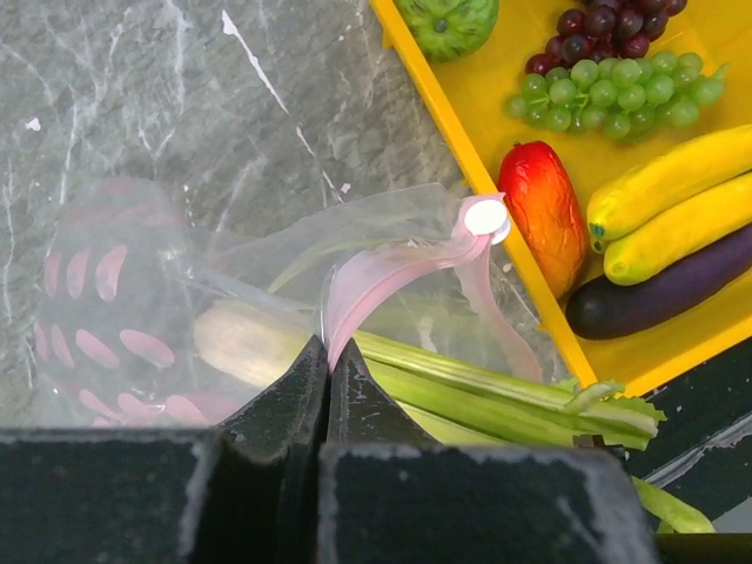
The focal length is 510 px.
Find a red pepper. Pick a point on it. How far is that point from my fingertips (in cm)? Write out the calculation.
Where the fingertips would meet: pixel (336, 344), depth ≈ 14.9 cm
Red pepper: pixel (543, 206), depth ≈ 35.1 cm
Ahead = object depth - fingertip depth = 35.1 - 14.9 = 20.2 cm
Right of the fingertips ≈ 13.5 cm
Down from the fingertips ≈ -7.2 cm
Total distance = √(ahead² + right² + down²) = √(20.2² + 13.5² + (-7.2)²) = 25.3 cm
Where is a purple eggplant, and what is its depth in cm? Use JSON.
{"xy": [612, 310], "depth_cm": 35.5}
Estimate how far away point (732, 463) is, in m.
0.391
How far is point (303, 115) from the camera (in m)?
0.405
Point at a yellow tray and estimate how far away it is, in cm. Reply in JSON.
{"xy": [744, 34], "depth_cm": 36.2}
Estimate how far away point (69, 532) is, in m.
0.030
